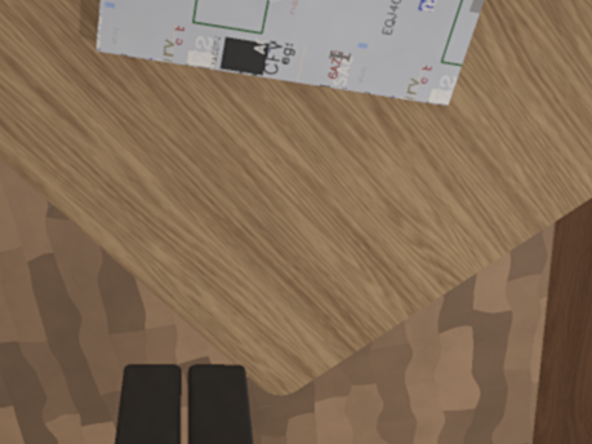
[request] What's the left-right separation from the fingertips to pixel column 430, row 203? Tell me briefly.
[reply] Should be 15.8 cm to the right.
[request] Relative to the gripper, is pixel column 22, row 327 on the left? (yes/no)
[reply] Yes.
